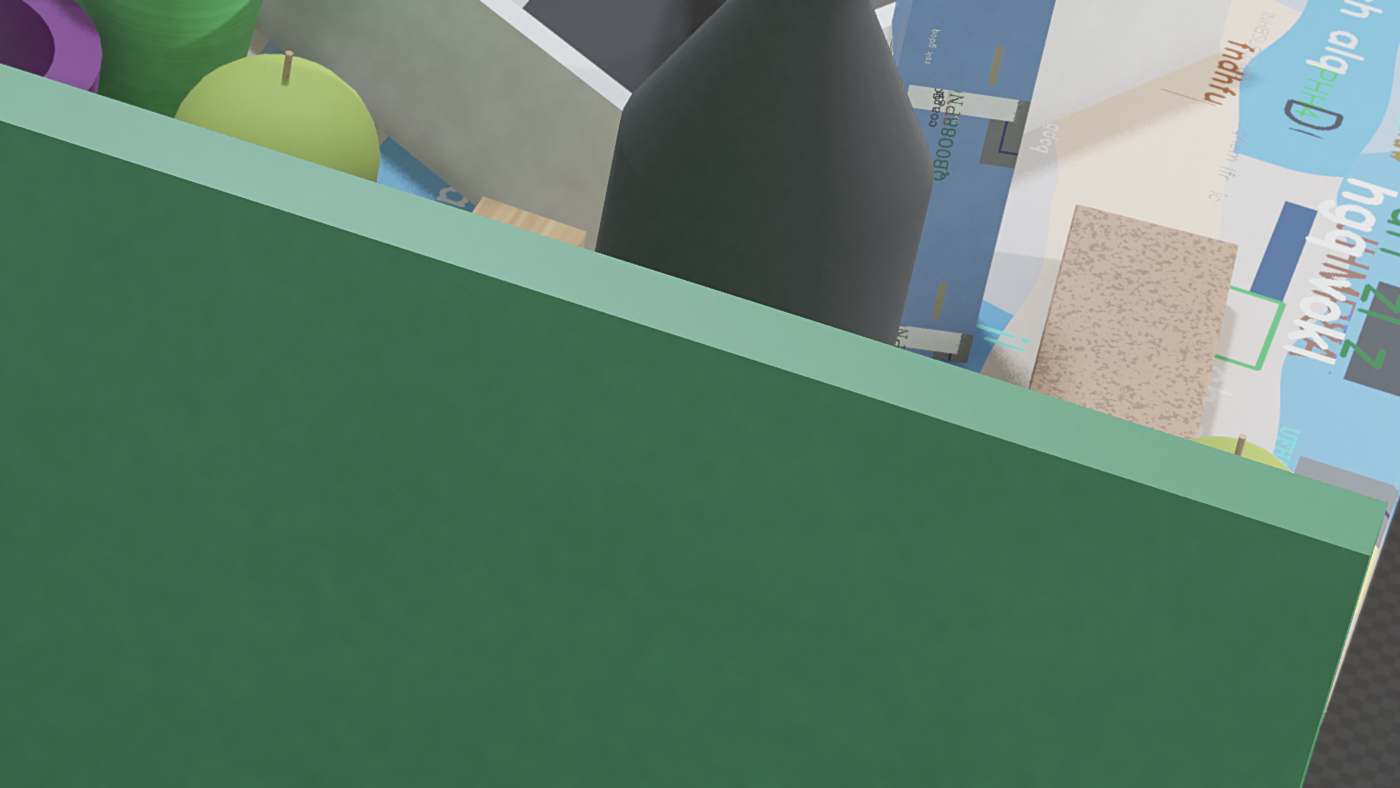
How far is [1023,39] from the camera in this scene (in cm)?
188.7

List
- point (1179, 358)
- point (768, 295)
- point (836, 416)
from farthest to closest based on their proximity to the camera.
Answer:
point (1179, 358), point (768, 295), point (836, 416)

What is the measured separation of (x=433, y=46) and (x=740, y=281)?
39.2cm

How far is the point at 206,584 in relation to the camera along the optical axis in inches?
53.41

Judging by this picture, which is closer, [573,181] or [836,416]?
[836,416]

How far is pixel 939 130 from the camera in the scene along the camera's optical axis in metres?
1.908

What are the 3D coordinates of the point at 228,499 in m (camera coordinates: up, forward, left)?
(-0.024, 1.341, 0.106)

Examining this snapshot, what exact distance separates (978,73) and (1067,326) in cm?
10.2

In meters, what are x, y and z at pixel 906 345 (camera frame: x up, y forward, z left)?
(0.016, 1.961, -0.068)

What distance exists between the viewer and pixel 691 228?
5.268 ft

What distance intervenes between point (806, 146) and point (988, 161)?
0.326 m

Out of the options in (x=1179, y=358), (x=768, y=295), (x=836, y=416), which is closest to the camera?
(x=836, y=416)

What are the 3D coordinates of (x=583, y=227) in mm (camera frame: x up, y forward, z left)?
(55, 1951, 38)

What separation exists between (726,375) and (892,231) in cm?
33.9

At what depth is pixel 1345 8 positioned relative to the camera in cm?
217.8

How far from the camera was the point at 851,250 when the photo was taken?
63.31 inches

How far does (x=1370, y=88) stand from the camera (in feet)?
7.016

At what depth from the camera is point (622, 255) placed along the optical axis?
5.352 ft

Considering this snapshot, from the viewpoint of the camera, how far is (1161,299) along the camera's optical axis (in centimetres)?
197.1

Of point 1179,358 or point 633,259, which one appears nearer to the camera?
point 633,259

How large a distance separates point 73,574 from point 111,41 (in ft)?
2.075

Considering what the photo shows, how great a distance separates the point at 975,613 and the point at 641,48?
2.577 ft

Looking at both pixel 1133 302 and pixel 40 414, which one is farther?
pixel 1133 302
